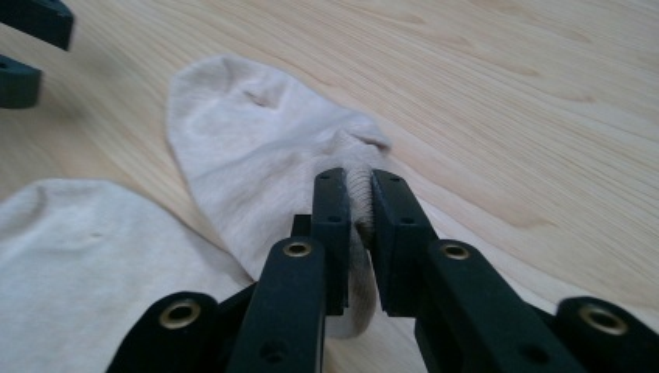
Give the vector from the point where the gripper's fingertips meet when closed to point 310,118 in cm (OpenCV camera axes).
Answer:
(-1.9, -4.2, 6.7)

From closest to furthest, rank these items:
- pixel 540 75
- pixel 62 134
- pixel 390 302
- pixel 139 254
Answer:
pixel 390 302 < pixel 139 254 < pixel 62 134 < pixel 540 75

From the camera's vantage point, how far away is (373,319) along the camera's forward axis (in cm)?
12.7

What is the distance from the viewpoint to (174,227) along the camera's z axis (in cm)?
13.6

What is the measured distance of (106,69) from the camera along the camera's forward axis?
21.2 cm

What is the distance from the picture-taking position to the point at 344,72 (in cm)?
20.9

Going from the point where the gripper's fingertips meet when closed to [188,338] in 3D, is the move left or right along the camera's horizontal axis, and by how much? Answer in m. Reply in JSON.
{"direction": "left", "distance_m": 0.031}

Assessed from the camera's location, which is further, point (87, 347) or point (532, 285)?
point (532, 285)

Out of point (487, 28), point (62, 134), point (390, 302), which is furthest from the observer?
point (487, 28)

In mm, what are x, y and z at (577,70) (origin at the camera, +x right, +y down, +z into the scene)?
(156, -72, 210)

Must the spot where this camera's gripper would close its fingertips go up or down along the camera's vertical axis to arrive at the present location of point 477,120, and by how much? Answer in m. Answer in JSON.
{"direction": "up", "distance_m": 0.043}

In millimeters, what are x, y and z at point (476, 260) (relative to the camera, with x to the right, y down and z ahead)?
(31, 15, 70)

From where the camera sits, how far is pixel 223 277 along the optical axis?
0.117 m

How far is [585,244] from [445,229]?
60 millimetres

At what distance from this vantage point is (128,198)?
0.146 metres

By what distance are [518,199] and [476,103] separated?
65 millimetres

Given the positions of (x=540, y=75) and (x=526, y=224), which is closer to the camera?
(x=526, y=224)

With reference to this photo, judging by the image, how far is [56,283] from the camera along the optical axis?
107mm

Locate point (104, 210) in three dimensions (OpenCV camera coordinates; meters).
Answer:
(-0.092, 0.010, 0.138)

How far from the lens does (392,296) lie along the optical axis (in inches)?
3.12

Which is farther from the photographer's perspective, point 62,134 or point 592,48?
point 592,48

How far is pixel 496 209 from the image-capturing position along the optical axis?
0.505ft

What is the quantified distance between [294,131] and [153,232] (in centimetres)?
8.1

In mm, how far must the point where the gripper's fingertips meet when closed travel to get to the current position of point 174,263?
67

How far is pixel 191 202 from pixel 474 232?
0.127 m

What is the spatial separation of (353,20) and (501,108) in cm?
12.0
